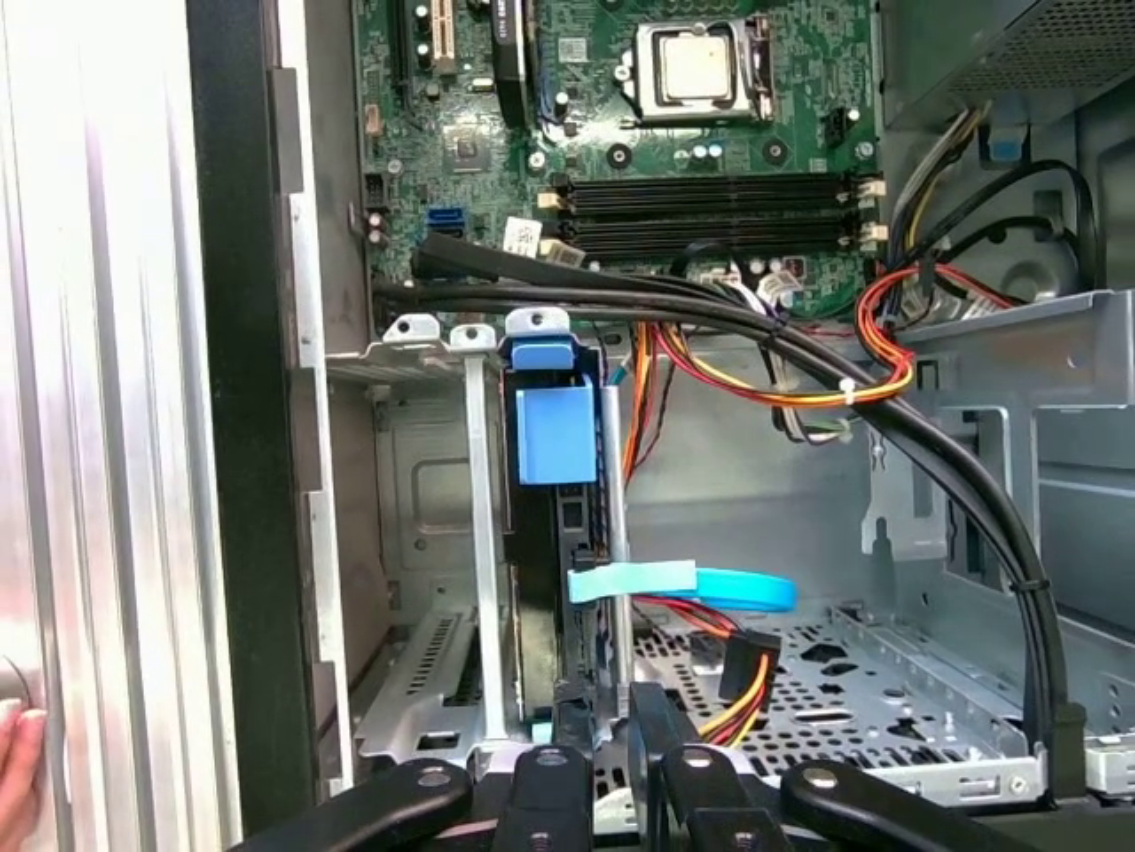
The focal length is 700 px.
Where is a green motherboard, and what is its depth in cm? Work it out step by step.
Location: (438, 142)
Opposite edges: (362, 140), (875, 140)
Apparent size = 875 - 362 = 513 px
Real size ~ 24.5 cm
Distance = focal length * real size / apparent size = 700 * 24.5 / 513 = 33.4 cm
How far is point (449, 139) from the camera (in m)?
0.328
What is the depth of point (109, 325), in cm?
34.1
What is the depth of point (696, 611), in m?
0.237
